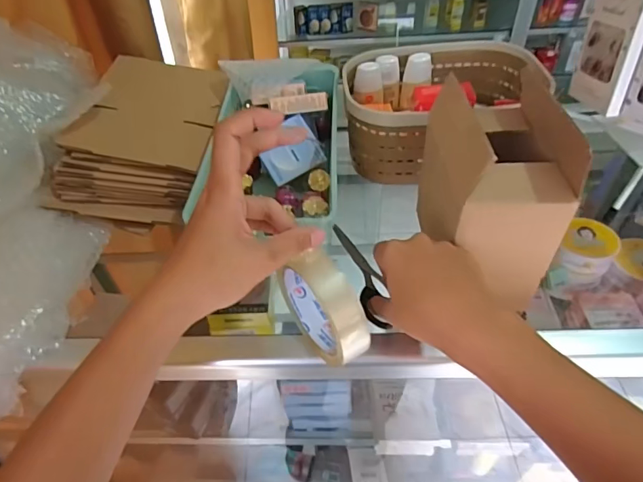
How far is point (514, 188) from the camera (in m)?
0.333
